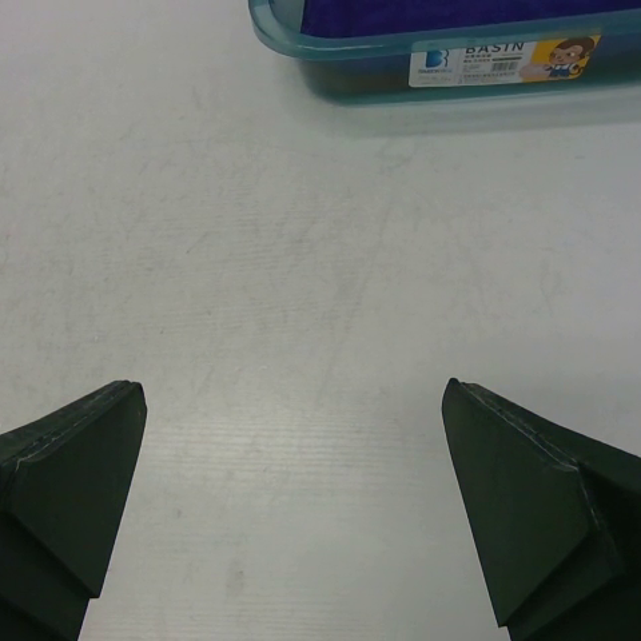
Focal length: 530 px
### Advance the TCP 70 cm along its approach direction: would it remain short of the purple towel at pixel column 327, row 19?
No.

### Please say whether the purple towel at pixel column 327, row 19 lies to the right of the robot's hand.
Yes.

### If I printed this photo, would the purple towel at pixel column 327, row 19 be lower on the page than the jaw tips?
No.

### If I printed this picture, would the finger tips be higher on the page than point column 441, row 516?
Yes.

